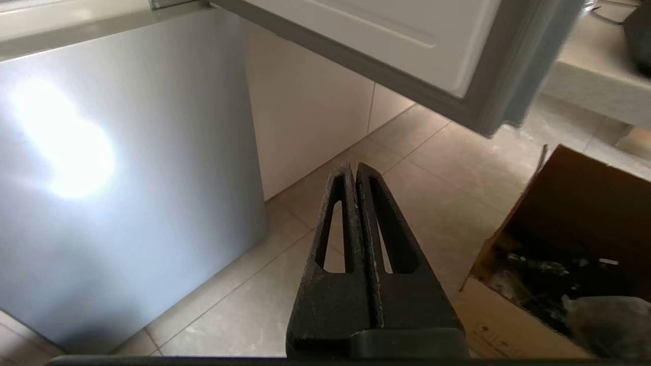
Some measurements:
Quick one: depth of the cardboard box at (574, 203) (inches)? 39.8in
depth from camera for the spot at (162, 15)
Measure in inches. 22.2in
closer one? the spot at (136, 340) / the spot at (70, 119) the spot at (70, 119)
